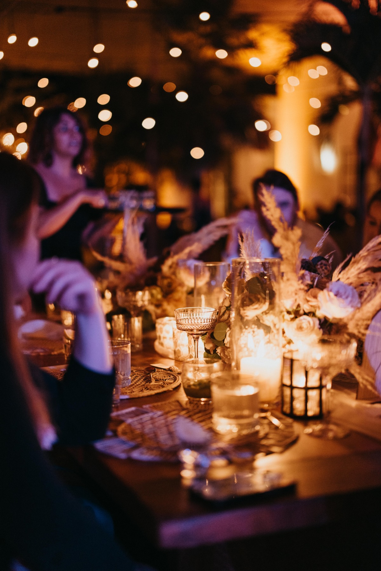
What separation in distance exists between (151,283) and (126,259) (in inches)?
5.4

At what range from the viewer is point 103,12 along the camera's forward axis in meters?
5.46

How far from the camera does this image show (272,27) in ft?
17.7

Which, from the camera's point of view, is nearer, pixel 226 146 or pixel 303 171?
pixel 226 146

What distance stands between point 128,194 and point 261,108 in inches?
195

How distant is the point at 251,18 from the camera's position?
542cm

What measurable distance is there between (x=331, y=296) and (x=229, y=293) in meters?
0.31

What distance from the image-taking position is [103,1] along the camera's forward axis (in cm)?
517

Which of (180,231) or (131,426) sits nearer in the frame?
(131,426)

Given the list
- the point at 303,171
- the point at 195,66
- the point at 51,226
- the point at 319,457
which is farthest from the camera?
the point at 303,171

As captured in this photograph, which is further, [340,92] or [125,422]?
[340,92]

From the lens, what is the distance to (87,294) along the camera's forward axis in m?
0.94

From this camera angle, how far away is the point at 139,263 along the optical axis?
1918mm

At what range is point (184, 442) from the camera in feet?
2.99

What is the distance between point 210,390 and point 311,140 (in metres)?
7.39

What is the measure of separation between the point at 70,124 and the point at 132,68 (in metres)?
4.09

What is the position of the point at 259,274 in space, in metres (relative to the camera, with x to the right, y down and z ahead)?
(0.15, -0.02, 1.16)

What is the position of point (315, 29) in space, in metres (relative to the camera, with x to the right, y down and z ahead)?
(0.81, -1.67, 3.51)

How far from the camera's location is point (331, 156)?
7660 mm

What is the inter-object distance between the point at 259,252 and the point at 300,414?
1.34 ft

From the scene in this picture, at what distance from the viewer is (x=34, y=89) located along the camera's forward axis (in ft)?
19.5

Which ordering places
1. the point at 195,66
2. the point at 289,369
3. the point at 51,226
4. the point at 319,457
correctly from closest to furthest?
the point at 319,457 → the point at 289,369 → the point at 51,226 → the point at 195,66

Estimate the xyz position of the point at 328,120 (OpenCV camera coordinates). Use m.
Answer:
(1.19, -1.42, 4.63)
